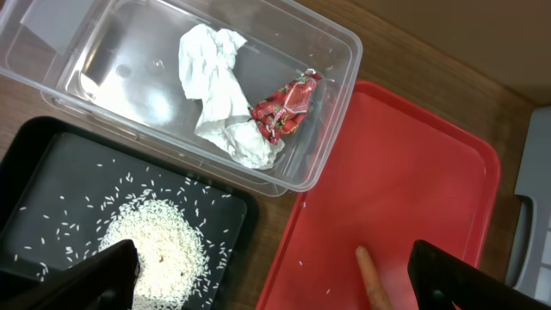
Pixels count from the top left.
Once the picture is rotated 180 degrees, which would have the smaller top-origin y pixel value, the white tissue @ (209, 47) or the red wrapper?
The red wrapper.

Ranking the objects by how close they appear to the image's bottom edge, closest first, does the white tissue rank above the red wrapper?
No.

